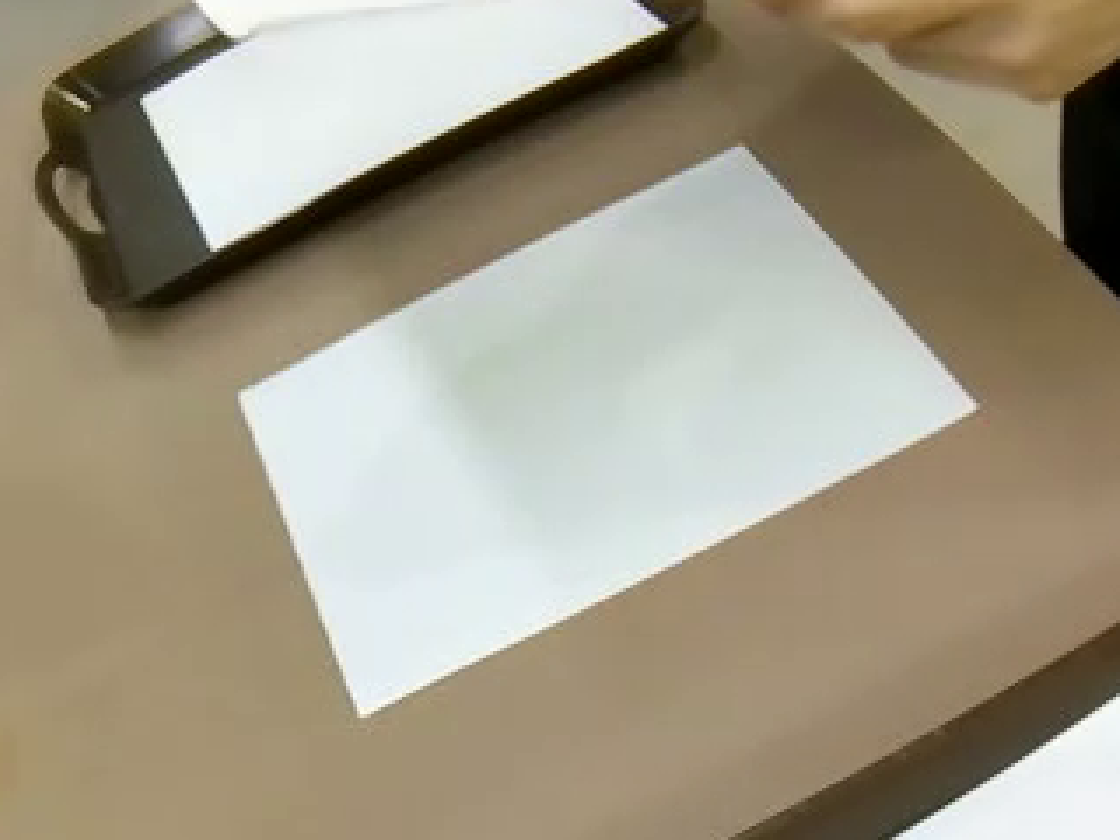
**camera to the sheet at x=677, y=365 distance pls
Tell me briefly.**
0.557 meters from the camera.

